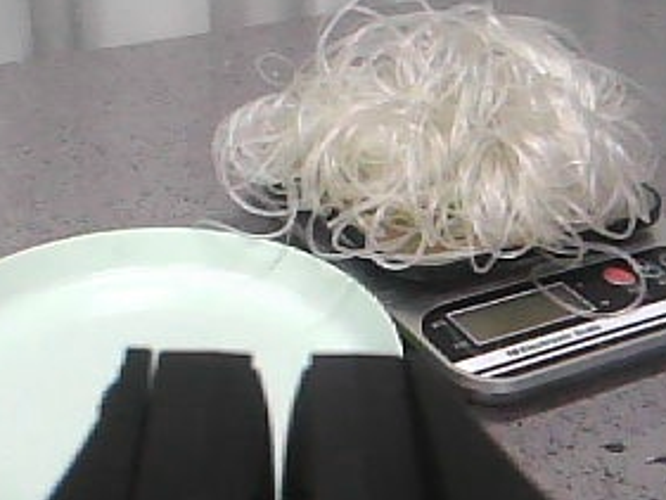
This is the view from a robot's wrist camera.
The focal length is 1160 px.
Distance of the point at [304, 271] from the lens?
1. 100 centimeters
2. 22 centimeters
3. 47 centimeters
3
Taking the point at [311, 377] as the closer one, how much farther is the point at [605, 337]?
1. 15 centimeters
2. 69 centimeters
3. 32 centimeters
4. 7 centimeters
3
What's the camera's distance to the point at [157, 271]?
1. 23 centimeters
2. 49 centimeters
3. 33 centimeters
2
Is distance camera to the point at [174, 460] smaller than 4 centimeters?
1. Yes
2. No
2
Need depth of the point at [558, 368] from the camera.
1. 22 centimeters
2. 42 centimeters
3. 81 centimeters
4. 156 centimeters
2
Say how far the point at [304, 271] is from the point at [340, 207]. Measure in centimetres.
3 centimeters
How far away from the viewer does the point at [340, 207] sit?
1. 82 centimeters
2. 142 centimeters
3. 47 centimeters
3
